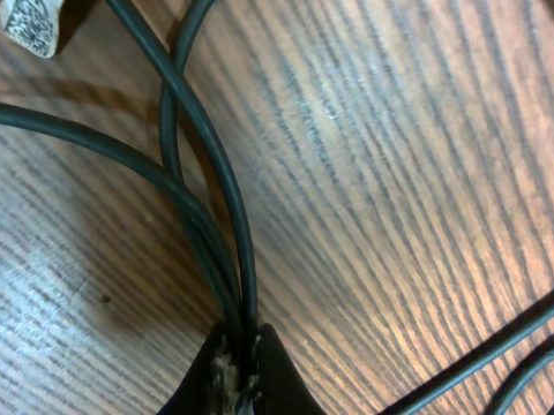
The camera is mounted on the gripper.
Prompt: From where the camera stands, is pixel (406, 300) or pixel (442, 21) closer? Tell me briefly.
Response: Pixel (442, 21), it seems.

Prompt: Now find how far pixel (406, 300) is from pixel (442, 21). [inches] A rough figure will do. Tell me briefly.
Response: approx 3 in

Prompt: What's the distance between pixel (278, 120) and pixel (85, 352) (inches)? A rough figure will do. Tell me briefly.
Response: approx 3 in

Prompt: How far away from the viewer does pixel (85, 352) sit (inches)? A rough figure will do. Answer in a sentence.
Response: The depth is 3 in.

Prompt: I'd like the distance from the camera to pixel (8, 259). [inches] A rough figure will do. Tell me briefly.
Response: Roughly 3 in.

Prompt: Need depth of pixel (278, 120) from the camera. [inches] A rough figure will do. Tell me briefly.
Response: About 3 in.

